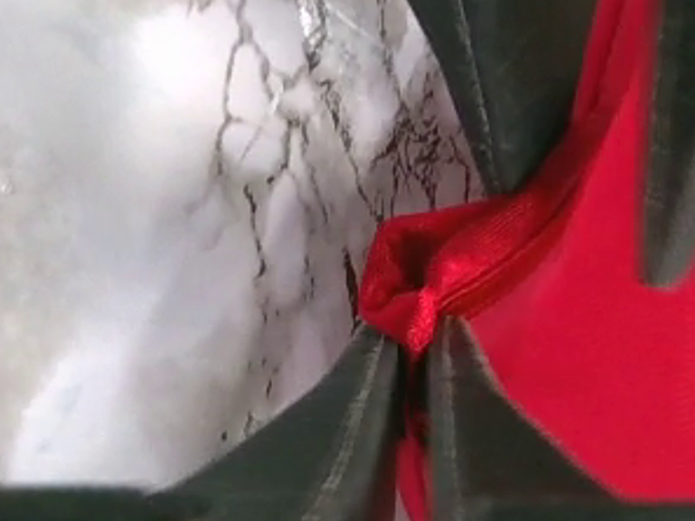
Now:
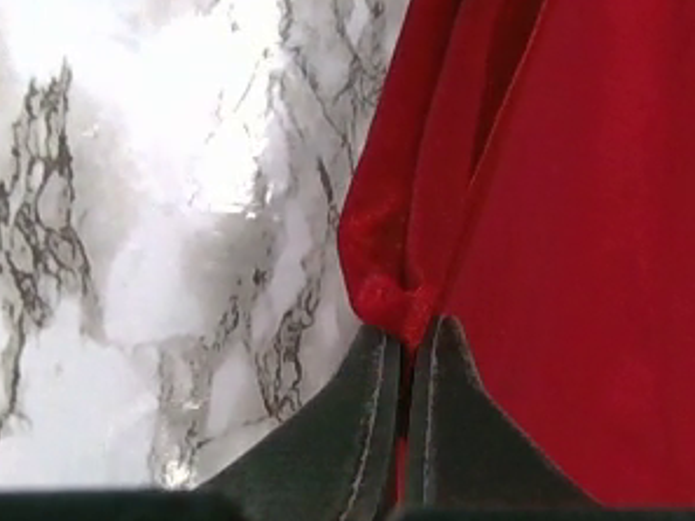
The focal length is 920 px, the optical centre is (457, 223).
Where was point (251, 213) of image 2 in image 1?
[247, 330]
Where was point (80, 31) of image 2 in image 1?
out of view
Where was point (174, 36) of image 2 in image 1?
[151, 35]
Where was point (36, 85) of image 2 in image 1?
out of view
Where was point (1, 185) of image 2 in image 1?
out of view
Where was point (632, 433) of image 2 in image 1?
out of view
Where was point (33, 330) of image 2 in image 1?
out of view
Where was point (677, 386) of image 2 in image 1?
out of view
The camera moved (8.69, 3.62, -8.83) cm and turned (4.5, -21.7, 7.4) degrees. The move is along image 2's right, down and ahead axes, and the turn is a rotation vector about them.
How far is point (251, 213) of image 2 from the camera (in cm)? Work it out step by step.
Match in image 1: (247, 330)
Lens distortion: small
Corrected for the turn = (247, 330) rotated by (-4.5, 21.7, -7.4) degrees = (619, 407)
Shift in x = 619 - 251 = 368 px
Pixels from centre = 619 - 457 = 162 px
Depth = (focal length × move right - pixels from centre × move ahead) / shift = (920 × 8.69 - 162 × (-8.83)) / 368 = (7994.8 - (-1430.46)) / 368 = 9425.26 / 368 = 25.6 cm
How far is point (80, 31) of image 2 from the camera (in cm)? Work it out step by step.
Match in image 1: out of view, so can't triangulate
Depth ≈ 25.3 cm
